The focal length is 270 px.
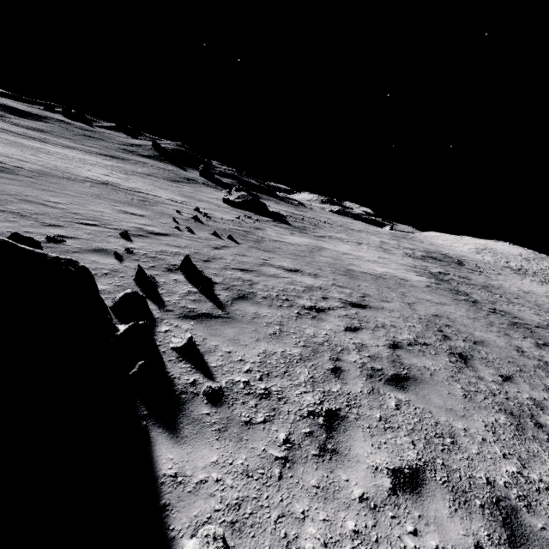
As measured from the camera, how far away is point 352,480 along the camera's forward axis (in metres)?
3.04

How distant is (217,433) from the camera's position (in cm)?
312

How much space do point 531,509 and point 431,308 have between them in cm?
947

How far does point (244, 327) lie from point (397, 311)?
6.73m

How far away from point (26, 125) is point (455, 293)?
2950 inches

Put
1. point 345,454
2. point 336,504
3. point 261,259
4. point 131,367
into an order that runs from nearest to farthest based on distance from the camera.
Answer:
1. point 336,504
2. point 345,454
3. point 131,367
4. point 261,259

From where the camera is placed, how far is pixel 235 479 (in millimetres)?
2686

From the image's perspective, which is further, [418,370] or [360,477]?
[418,370]

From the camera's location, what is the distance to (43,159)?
21.5 metres

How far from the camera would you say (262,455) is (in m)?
3.02

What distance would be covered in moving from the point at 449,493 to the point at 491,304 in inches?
695

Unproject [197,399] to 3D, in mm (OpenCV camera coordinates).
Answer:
(-983, 1598, 3514)

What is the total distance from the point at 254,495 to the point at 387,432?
2.26m

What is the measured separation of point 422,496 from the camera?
3.11m

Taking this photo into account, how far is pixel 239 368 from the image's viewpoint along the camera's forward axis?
4.37 meters

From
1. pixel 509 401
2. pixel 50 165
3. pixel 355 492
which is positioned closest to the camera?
pixel 355 492

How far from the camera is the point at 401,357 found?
650 cm

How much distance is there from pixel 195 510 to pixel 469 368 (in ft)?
24.2

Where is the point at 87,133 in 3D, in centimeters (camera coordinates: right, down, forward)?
(-4908, -3695, 7188)

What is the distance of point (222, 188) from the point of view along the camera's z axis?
184ft

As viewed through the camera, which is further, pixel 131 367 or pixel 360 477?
pixel 131 367

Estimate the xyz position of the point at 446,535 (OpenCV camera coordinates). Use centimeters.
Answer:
(173, 262, 276)

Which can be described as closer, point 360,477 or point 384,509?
point 384,509
